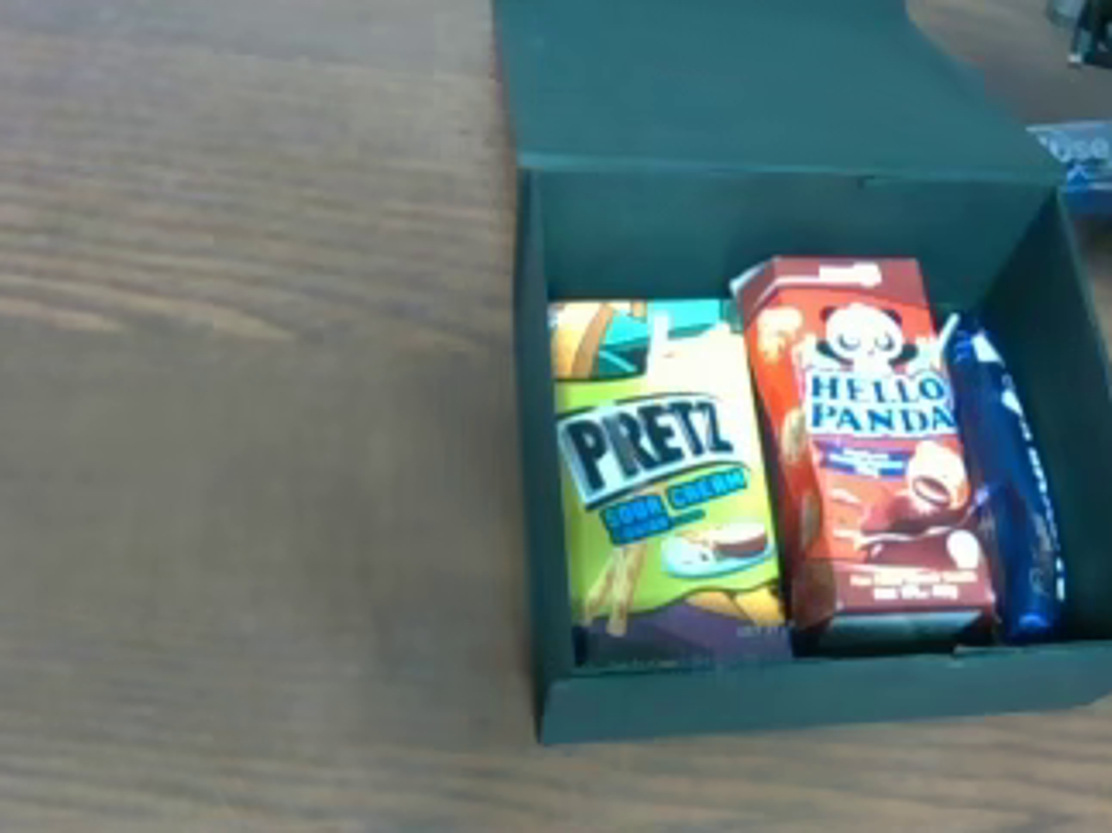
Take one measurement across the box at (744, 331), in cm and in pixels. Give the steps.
True span ≈ 20.1 cm
Endpoints: (517, 345), (1094, 310)
Span in pixels = √((1094 − 517)² + (345 − 310)²) = 578 px
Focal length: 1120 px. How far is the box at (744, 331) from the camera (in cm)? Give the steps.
Depth = focal length × true span ÷ span in pixels = 1120 × 20.1 ÷ 578 = 38.9 cm
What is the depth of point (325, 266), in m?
0.44
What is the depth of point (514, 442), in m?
0.42
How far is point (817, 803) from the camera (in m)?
0.39
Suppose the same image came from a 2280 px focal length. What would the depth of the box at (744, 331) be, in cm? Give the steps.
Depth = focal length × true span ÷ span in pixels = 2280 × 20.1 ÷ 578 = 79.3 cm
